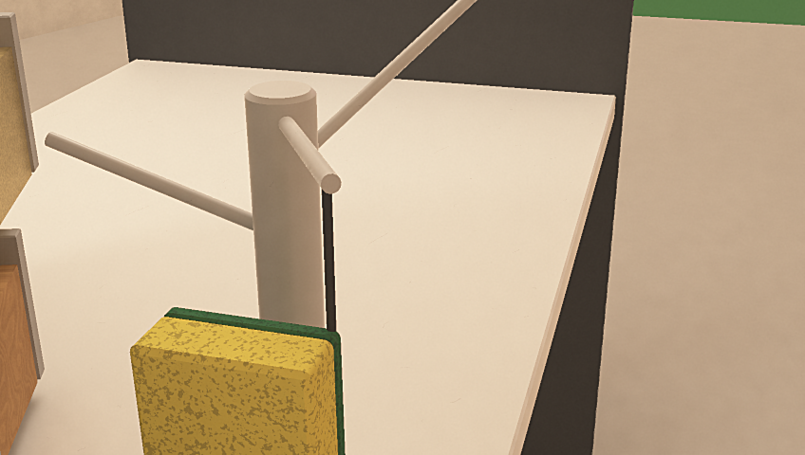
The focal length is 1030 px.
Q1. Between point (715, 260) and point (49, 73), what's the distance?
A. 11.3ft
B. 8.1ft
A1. B

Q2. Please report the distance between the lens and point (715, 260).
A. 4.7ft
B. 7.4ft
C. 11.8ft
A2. B

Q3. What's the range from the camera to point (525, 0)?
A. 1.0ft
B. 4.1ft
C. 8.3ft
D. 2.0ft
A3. B

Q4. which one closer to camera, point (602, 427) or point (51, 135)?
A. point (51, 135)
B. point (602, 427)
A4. A

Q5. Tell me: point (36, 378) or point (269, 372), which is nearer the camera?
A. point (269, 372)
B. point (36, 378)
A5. A

